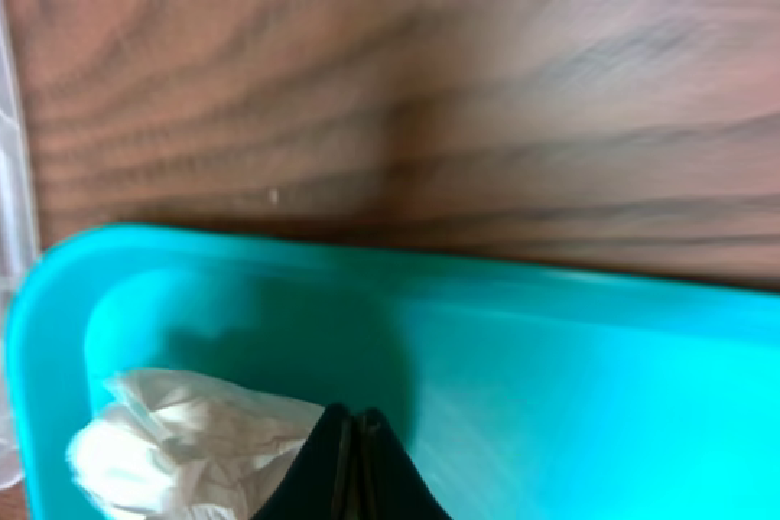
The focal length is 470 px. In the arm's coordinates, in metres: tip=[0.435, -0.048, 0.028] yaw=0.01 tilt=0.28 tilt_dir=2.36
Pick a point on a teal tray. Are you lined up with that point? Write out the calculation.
Teal tray: at (592, 396)
Where the gripper would land: (375, 358)
Offset right in the picture ≈ 0.055 m
Offset up in the picture ≈ -0.005 m
Picture right, in the arm's axes = (cos(yaw), sin(yaw)) = (cos(0.01), sin(0.01)) = (1.000, 0.010)
Picture up, in the arm's axes = (-sin(yaw), cos(yaw)) = (-0.010, 1.000)
Move = offset right × picture right + offset up × picture up = 0.055 × (1.000, 0.010) + (-0.005) × (-0.010, 1.000) = (0.055, -0.004) m
New position = tip + move = (0.435, -0.048) + (0.055, -0.004) = (0.490, -0.052) m
Length of the move = √(0.055² + (-0.004)²) = 0.055 m
Lined up (within 0.02 m)? 0.055 ≥ 0.02, so no
